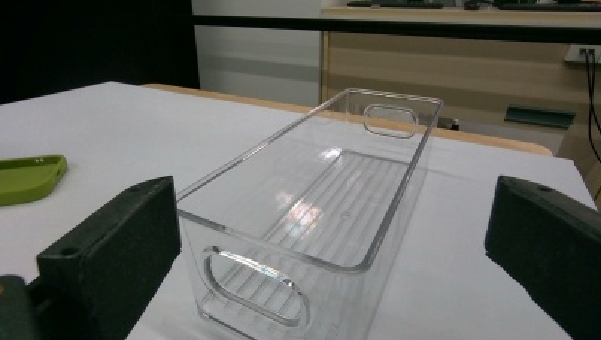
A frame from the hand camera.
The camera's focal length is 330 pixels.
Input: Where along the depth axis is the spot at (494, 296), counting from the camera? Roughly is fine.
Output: 19 cm
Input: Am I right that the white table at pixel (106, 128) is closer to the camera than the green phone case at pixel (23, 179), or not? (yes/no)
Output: no
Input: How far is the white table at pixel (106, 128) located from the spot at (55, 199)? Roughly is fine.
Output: 18 cm
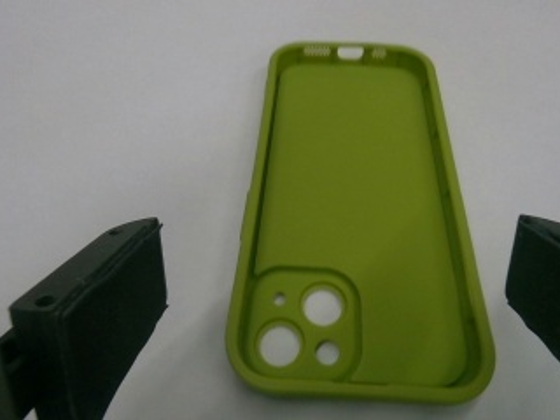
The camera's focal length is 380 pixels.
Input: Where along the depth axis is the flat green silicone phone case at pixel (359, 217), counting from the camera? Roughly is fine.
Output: 14 cm
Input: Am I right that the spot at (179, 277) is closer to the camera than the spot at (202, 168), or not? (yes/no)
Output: yes
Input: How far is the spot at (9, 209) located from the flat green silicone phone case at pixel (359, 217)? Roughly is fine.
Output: 14 cm
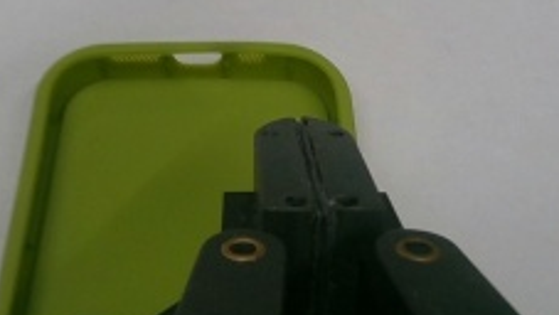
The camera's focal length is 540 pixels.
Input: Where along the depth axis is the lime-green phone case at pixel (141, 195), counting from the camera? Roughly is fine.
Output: 12 cm
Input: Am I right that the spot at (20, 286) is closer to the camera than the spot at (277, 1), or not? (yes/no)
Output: yes
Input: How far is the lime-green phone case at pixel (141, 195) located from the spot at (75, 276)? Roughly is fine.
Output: 2 cm
